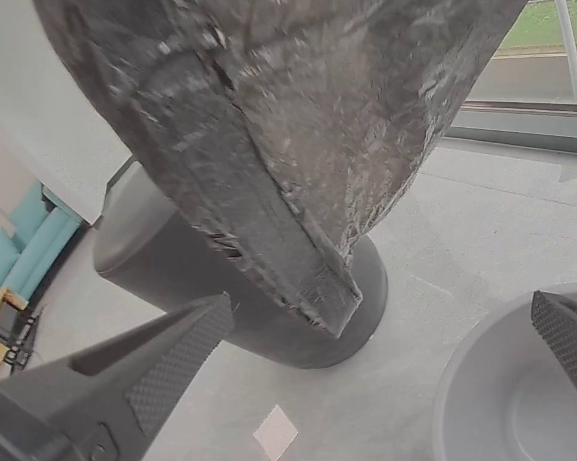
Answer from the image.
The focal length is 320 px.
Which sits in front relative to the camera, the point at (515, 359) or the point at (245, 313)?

The point at (515, 359)

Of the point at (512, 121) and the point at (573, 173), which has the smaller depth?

The point at (573, 173)

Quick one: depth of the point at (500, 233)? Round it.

20 inches

